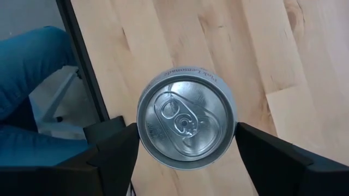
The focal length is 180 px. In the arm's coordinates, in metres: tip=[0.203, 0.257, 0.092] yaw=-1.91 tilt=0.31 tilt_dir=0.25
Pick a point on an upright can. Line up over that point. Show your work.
Upright can: pixel (185, 121)
Where the gripper would land: (190, 129)
Error right in the image ≈ -0.002 m
Error up in the image ≈ 0.008 m
Image right, in the arm's axes = (cos(yaw), sin(yaw)) = (cos(-1.91), sin(-1.91)) = (-0.333, -0.943)
Image up, in the arm's axes = (-sin(yaw), cos(yaw)) = (0.943, -0.333)
Move = error right * image right + error up * image up = -0.002 * (-0.333, -0.943) + 0.008 * (0.943, -0.333) = (0.008, -0.001) m
New position = tip + move = (0.203, 0.257) + (0.008, -0.001) = (0.211, 0.256) m
Length of the move = sqrt(0.008^2 + (-0.001)^2) = 0.008 m
Already lined up (within 0.02 m)? 0.008 < 0.02, so yes
